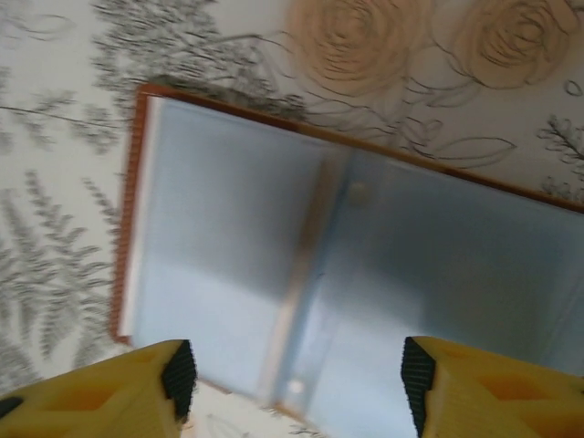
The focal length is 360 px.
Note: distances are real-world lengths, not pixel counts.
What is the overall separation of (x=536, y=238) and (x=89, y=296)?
167mm

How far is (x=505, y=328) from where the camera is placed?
102mm

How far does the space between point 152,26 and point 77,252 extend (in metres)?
0.095

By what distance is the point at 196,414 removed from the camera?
151 mm

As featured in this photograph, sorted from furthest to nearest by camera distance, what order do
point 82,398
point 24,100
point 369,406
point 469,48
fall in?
point 24,100 → point 369,406 → point 469,48 → point 82,398

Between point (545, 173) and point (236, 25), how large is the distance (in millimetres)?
99

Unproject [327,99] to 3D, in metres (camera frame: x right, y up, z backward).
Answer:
(0.010, 0.036, -0.107)

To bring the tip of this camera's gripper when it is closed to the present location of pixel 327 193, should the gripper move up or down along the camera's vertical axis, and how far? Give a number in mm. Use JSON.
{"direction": "up", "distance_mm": 43}

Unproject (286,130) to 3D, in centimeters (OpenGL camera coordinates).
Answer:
(-0.3, 2.7, -10.8)

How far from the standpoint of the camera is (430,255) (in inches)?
4.06

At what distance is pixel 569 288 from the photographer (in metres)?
0.096

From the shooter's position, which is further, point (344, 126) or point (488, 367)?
point (344, 126)

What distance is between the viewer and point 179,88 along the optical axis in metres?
0.120

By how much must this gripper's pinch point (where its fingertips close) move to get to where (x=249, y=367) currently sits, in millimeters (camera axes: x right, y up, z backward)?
(-17, -17, -33)

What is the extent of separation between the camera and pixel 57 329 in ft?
0.537

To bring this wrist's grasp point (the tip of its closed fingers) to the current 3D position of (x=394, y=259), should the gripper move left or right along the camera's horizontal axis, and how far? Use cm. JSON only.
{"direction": "right", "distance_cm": 2.9}

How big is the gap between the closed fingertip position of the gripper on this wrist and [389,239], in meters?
0.042

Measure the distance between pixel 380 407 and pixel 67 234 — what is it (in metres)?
0.140

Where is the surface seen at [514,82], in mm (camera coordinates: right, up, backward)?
(58, 36, -93)

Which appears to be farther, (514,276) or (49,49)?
(49,49)

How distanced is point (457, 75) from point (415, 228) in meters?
0.043

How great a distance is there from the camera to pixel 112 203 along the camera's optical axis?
0.453 feet

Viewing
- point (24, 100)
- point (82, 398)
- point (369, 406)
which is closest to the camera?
point (82, 398)

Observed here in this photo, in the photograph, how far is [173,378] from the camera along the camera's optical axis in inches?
3.13

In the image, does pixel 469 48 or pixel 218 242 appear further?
pixel 218 242

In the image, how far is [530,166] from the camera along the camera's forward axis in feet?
0.315

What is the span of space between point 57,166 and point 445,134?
14.4 cm
